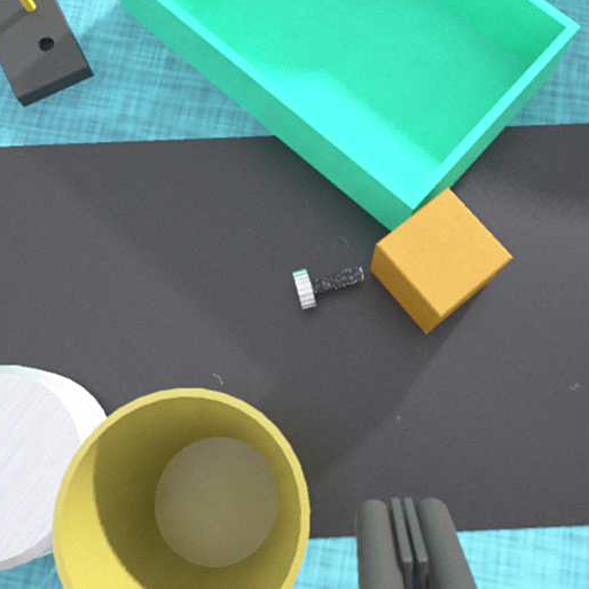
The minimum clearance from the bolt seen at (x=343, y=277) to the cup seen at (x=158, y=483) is 6.3 cm.
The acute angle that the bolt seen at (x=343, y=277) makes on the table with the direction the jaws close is 14°.
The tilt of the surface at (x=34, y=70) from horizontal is 0°.
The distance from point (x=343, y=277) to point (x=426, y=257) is 4.8 cm.
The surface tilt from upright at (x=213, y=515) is 90°.
